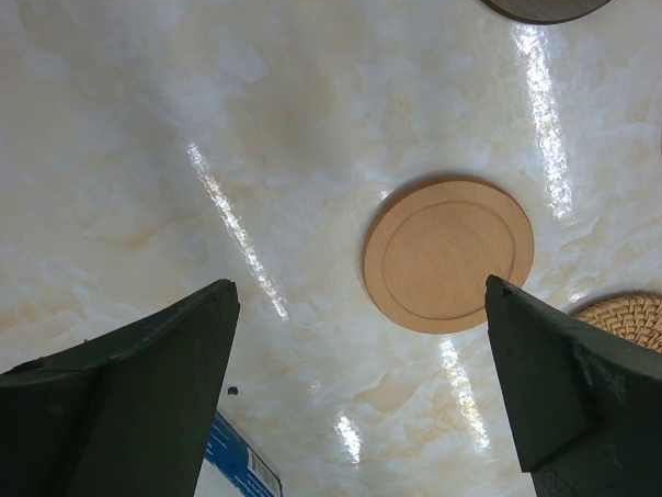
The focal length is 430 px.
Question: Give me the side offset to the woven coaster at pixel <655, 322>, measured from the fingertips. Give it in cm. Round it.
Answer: Looks like 17 centimeters right.

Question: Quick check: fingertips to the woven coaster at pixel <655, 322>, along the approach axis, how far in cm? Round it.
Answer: 4 centimeters in the pointing direction.

